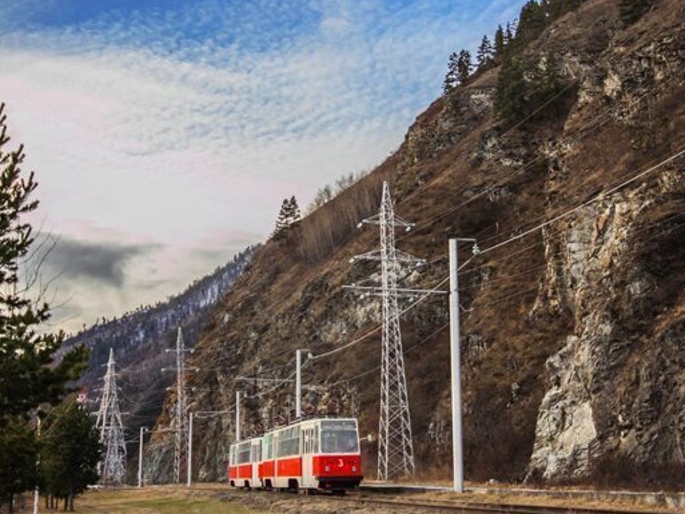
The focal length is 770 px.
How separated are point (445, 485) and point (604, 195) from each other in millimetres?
18759

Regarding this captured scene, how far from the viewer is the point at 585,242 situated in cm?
4454

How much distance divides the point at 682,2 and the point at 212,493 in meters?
48.0

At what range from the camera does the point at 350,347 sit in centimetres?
7699

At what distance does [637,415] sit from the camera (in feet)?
103

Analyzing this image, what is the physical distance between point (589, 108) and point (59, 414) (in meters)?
42.5

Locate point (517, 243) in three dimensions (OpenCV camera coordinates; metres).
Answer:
(15.14, -1.15, 66.30)

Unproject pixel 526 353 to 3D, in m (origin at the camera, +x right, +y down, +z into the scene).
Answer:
(12.22, 6.38, 50.73)

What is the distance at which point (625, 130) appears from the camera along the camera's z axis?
49.6 meters

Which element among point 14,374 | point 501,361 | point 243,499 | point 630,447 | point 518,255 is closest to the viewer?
point 14,374

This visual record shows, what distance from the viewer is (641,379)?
106 feet

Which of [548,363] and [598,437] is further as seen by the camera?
[548,363]

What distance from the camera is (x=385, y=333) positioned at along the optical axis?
4513cm

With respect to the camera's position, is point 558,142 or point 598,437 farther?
point 558,142

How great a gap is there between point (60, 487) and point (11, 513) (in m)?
13.2

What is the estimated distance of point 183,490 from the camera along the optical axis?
6272 cm

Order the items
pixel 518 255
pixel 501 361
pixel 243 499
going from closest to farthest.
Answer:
pixel 243 499 → pixel 501 361 → pixel 518 255

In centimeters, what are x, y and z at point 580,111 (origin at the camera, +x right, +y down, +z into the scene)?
(1814, -1109, 5854)

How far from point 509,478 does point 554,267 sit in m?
16.5

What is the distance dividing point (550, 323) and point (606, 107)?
15.9 metres

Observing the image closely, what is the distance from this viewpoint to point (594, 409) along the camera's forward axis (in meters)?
34.4

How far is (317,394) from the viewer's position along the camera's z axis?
7364cm
